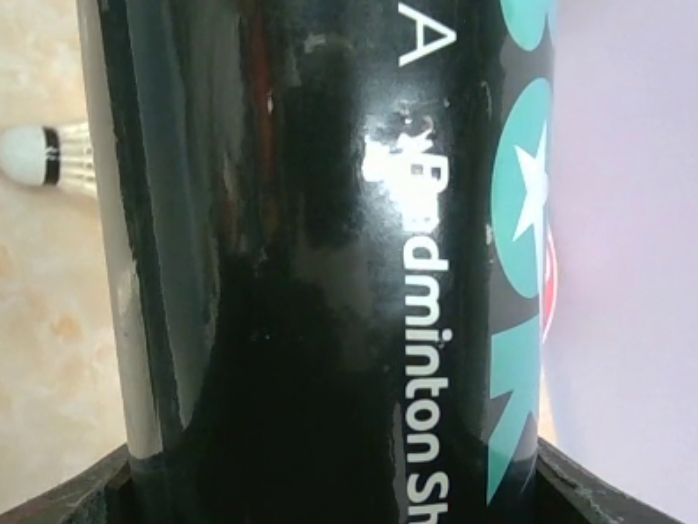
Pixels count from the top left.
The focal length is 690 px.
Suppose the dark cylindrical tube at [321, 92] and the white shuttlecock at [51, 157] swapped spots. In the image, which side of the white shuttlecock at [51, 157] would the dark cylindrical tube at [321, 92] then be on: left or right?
left

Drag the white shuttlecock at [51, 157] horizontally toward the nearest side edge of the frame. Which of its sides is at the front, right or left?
left

